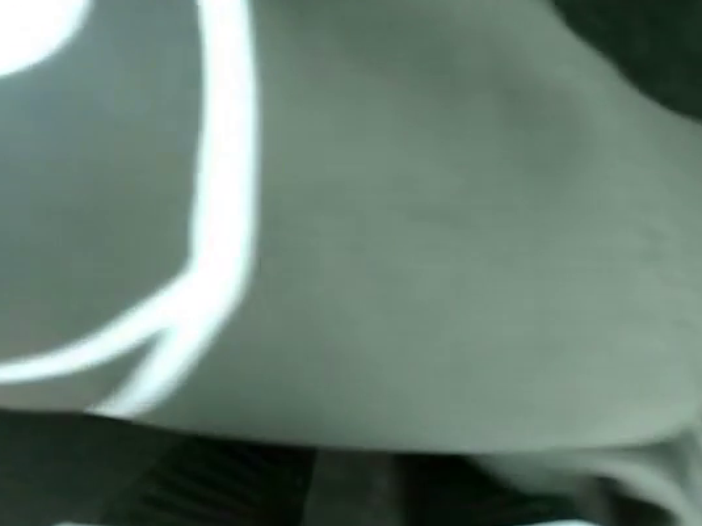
pixel column 322, row 491/pixel column 659, row 54 farther from lens:
Pixel column 322, row 491
farther from camera (pixel column 120, row 437 vs pixel column 676, row 93):
Pixel column 120, row 437
distance from camera to pixel column 29, row 420:
5.5 in
estimated depth of pixel column 658, row 43:
4.1 in
